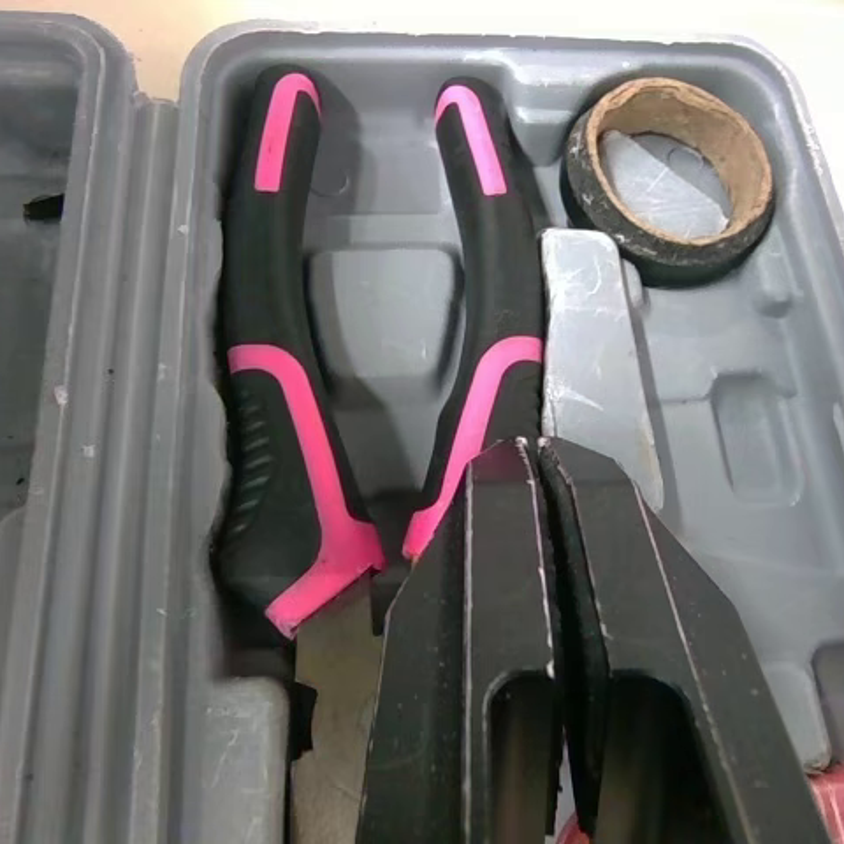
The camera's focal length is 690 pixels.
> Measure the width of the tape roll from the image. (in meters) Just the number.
0.040
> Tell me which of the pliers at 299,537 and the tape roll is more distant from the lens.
tape roll
